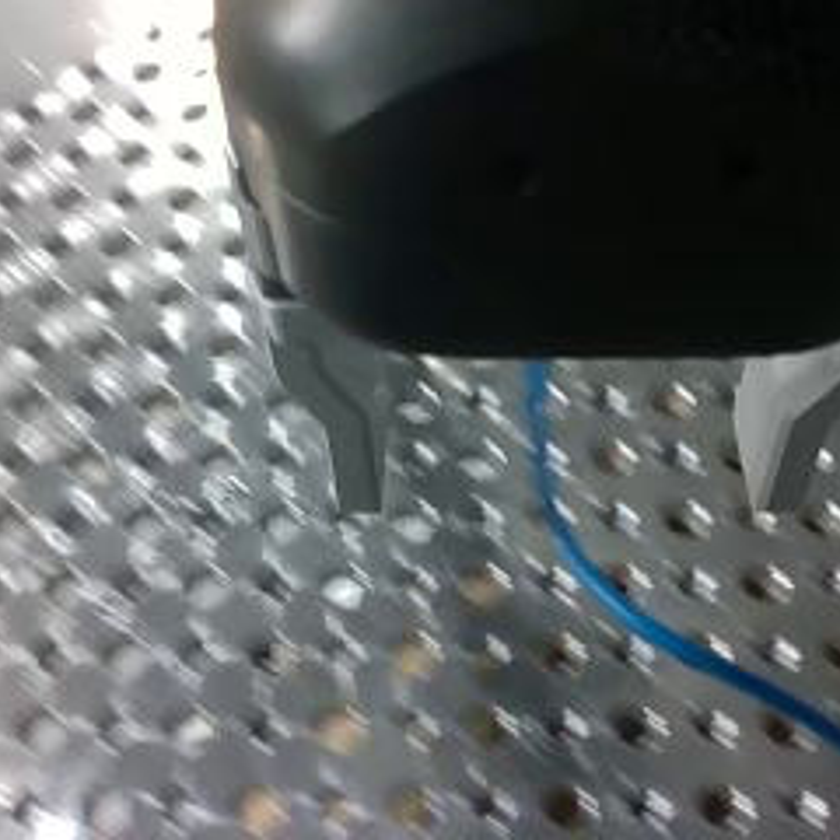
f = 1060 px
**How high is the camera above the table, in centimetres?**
Roughly 20.4 cm

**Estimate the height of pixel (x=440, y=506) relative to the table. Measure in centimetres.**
Roughly 0.0 cm

